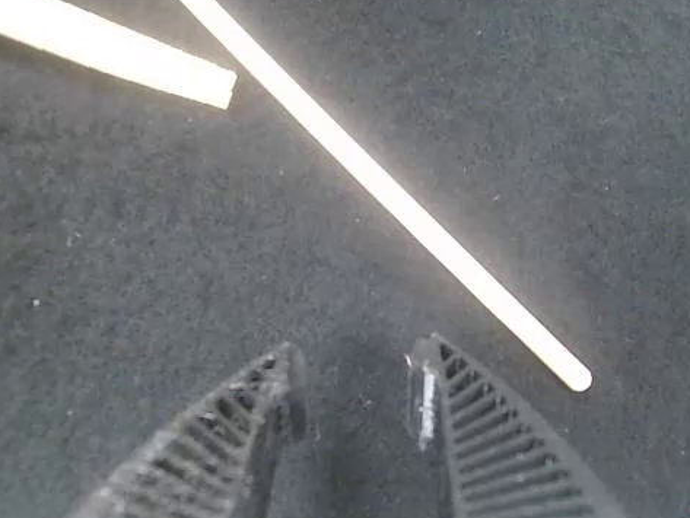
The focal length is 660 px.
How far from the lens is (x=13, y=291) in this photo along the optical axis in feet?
0.469

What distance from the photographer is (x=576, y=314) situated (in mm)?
161

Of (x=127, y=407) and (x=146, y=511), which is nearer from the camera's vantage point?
(x=146, y=511)

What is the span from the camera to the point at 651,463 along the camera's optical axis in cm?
15.5

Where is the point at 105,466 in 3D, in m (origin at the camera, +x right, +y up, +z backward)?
(-0.049, -0.043, -0.137)

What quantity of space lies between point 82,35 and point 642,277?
0.148 metres

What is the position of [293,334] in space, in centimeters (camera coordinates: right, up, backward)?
(-1.2, -1.7, -14.9)

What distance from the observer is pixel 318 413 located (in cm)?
14.6

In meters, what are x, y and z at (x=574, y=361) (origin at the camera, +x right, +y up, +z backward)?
(0.055, -0.025, -0.157)

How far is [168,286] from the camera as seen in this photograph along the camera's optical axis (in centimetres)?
14.8

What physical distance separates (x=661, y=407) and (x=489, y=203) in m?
0.065

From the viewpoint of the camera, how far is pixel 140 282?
147mm

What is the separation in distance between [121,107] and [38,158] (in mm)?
22

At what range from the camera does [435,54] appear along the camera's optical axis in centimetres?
17.2

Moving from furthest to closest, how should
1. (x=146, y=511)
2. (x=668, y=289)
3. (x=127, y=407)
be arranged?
(x=668, y=289)
(x=127, y=407)
(x=146, y=511)

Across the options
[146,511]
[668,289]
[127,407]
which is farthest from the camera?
[668,289]

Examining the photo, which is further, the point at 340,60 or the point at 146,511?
the point at 340,60

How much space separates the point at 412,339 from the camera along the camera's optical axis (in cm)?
15.3

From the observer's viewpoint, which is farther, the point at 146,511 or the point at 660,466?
the point at 660,466

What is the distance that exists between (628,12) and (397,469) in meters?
0.139

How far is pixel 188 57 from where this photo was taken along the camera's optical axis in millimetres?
161

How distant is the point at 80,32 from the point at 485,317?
4.57 inches

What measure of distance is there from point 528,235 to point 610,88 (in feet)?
0.162
